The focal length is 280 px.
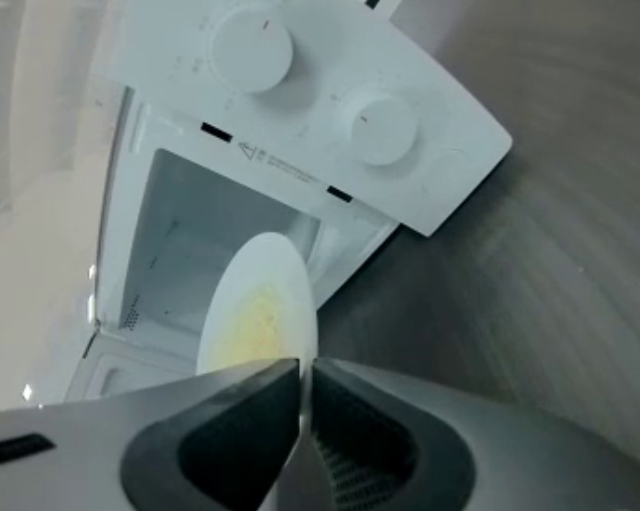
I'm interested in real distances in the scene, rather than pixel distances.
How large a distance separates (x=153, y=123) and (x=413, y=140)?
176mm

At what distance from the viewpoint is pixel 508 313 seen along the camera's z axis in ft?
0.541

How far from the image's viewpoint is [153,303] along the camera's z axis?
39.8 centimetres

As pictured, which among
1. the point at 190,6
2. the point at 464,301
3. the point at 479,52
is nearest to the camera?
the point at 190,6

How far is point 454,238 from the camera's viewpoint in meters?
0.223

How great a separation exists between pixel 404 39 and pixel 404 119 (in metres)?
0.045

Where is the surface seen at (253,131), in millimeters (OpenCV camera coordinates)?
(-39, -74, 155)

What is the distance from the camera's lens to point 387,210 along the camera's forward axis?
0.204 m

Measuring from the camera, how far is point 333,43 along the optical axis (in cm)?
12.2

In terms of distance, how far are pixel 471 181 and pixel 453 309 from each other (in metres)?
0.096

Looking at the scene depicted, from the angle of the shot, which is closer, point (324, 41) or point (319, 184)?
point (324, 41)

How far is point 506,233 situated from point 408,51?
0.457 feet

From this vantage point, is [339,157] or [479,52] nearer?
[339,157]

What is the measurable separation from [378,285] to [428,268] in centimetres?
6.4

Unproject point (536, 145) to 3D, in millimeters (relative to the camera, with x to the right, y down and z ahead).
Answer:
(165, -79, 175)

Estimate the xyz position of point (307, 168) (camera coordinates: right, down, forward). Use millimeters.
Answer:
(-8, -56, 176)

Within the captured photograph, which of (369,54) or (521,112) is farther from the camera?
(521,112)

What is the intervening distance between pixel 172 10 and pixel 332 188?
164 mm

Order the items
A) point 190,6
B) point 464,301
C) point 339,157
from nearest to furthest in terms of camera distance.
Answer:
point 190,6
point 339,157
point 464,301

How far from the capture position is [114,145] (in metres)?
0.176

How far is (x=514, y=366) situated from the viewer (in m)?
0.150

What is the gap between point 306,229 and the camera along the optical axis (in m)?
0.327

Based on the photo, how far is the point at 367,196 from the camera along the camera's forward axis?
0.193 meters
